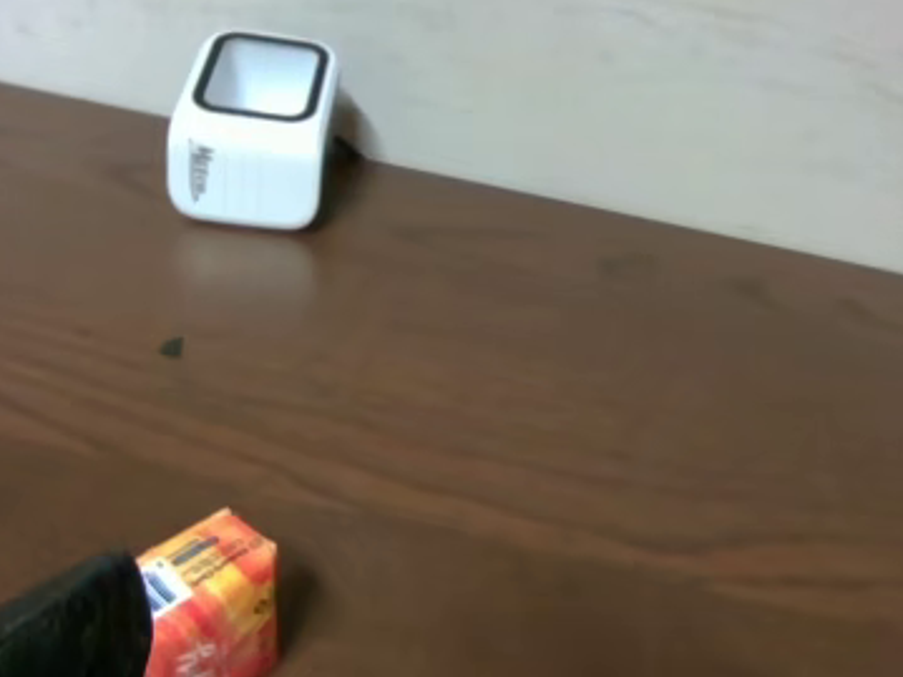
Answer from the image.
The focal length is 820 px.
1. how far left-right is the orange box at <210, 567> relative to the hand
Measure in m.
Left: 0.092 meters
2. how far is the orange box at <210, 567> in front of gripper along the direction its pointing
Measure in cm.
Around 10.1 centimeters
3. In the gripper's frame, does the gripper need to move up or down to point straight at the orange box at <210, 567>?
Down
